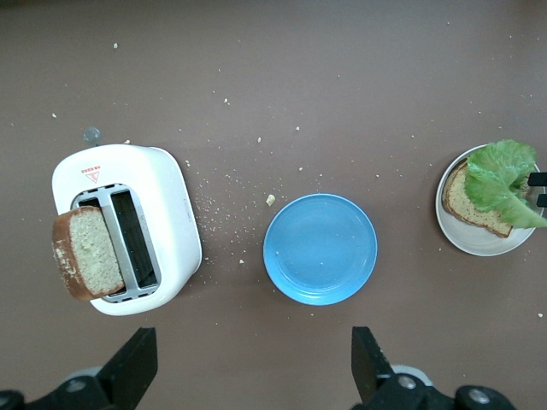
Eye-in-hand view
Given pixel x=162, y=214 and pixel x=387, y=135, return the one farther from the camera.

pixel x=387, y=135

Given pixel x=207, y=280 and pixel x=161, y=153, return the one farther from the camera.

pixel x=207, y=280

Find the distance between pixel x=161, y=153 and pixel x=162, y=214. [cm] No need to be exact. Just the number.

14

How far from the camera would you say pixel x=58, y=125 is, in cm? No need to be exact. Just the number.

55

